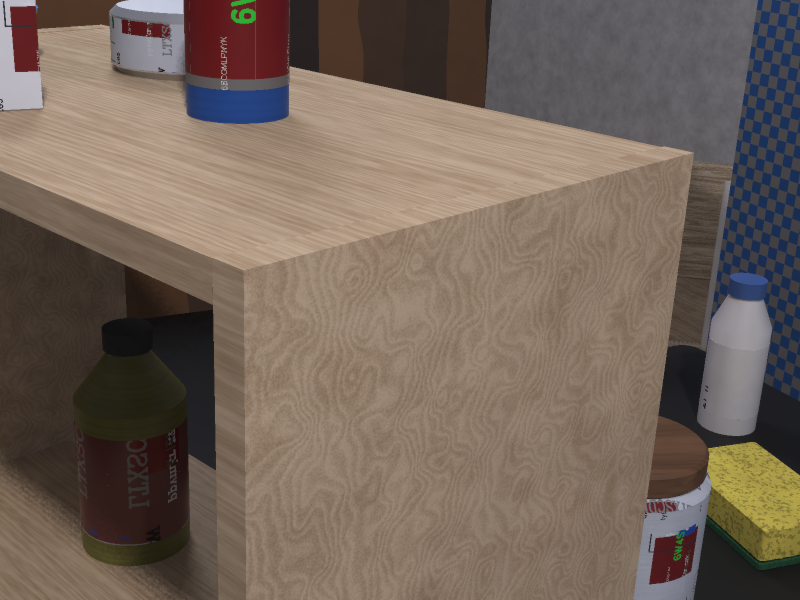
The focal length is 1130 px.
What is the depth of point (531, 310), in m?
0.433
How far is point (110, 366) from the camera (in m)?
0.677
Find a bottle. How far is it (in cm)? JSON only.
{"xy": [132, 451], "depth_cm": 67.6}
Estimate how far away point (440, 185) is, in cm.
42.2
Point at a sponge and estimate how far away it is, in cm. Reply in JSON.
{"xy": [755, 504], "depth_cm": 76.9}
